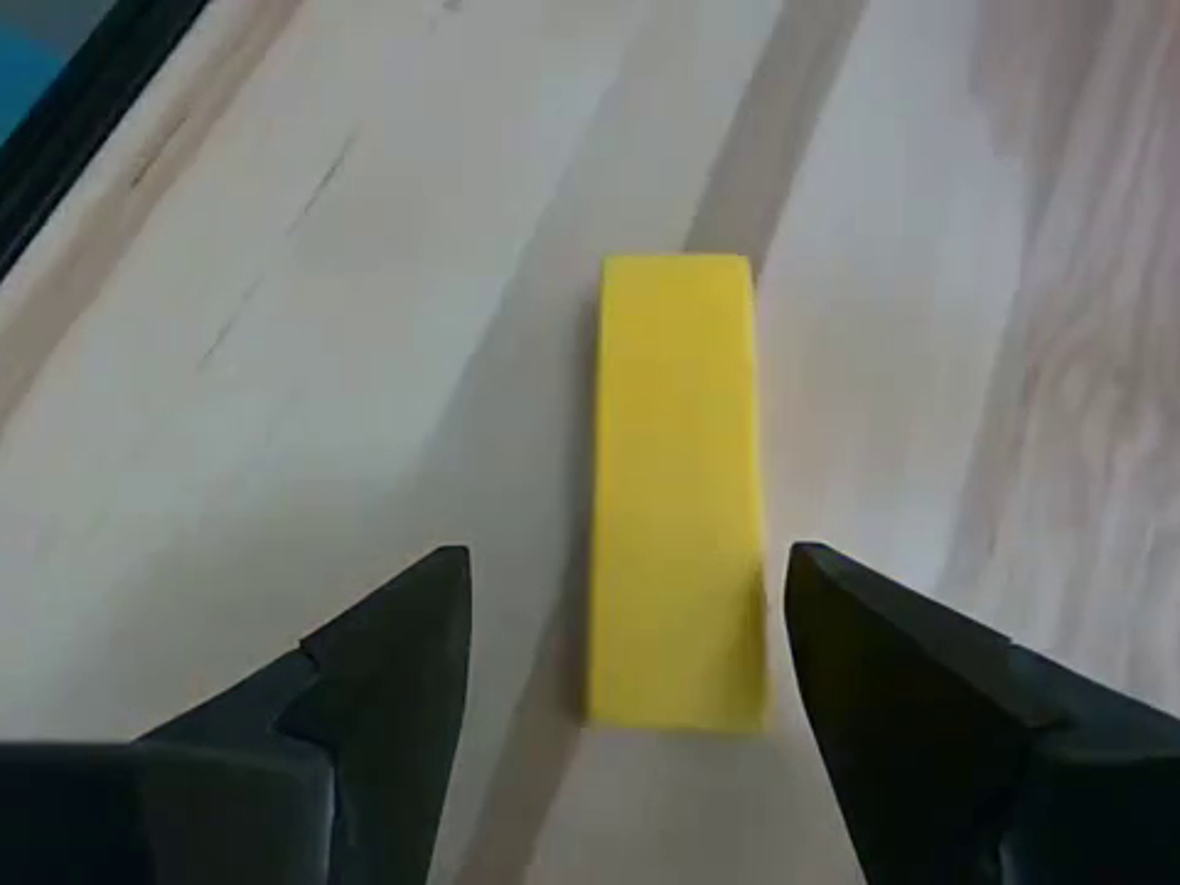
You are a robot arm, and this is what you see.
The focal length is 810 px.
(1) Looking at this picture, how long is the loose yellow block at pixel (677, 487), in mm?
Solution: Roughly 73 millimeters
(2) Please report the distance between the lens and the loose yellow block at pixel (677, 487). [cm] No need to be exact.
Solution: Roughly 12 centimeters
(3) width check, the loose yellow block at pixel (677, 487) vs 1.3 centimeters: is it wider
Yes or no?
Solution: Yes
